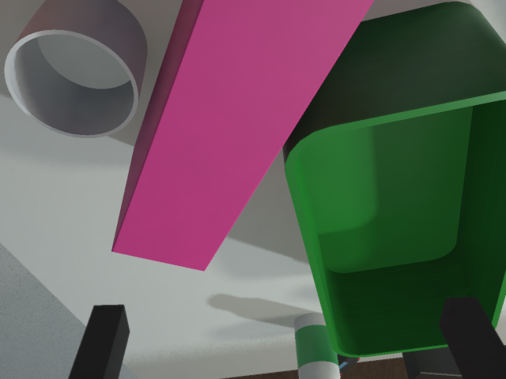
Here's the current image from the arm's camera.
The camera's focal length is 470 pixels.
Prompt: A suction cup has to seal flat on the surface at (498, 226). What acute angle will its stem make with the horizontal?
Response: 0 degrees

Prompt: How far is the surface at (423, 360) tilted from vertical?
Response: 0 degrees

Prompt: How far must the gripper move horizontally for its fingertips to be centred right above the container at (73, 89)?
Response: 105 millimetres

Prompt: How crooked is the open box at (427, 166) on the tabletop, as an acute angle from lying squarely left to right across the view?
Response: 76 degrees

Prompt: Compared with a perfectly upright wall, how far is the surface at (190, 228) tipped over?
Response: 90 degrees

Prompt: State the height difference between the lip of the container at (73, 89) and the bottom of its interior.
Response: 46 millimetres

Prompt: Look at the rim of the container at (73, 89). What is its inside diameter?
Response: 64 millimetres

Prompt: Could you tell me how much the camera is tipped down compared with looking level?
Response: 44 degrees

